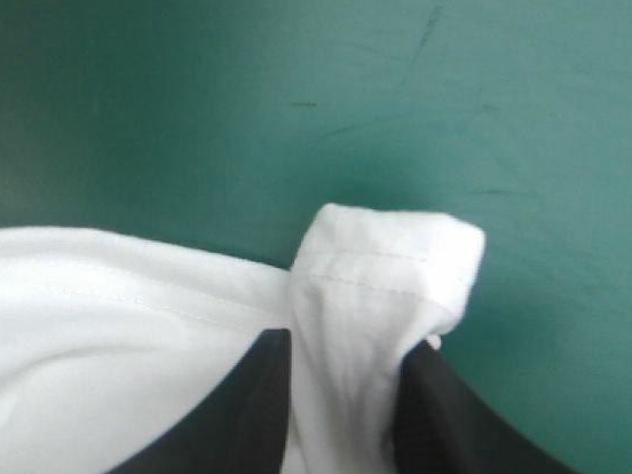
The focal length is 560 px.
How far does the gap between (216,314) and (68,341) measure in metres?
0.041

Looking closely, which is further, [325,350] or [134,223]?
[134,223]

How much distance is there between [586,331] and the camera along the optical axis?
0.477 ft

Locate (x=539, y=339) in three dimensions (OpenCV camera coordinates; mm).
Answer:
(58, 27, 147)

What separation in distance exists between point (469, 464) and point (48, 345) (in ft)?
0.408

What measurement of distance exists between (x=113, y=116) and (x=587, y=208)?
0.124 meters

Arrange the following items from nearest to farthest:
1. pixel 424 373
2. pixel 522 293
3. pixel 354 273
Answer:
pixel 424 373
pixel 354 273
pixel 522 293

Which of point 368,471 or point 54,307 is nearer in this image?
point 368,471

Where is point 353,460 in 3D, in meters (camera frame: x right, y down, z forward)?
(0.008, 0.050, 0.128)

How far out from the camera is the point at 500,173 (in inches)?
5.61

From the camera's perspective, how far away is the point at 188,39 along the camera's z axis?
0.146 m

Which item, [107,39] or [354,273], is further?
[107,39]

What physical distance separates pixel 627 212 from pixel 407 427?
0.083 m

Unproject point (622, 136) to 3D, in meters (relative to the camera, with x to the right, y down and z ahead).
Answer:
(0.076, -0.025, 0.139)

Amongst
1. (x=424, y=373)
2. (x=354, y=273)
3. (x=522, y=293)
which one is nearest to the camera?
(x=424, y=373)

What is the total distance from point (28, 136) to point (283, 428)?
10.3 centimetres

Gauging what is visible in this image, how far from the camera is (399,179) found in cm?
14.5

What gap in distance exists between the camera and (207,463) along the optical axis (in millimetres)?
73

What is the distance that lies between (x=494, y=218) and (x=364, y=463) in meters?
0.067

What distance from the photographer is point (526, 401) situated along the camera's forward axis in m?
0.149

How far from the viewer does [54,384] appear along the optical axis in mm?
159

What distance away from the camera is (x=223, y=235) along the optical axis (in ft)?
0.495

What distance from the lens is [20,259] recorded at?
6.12 inches
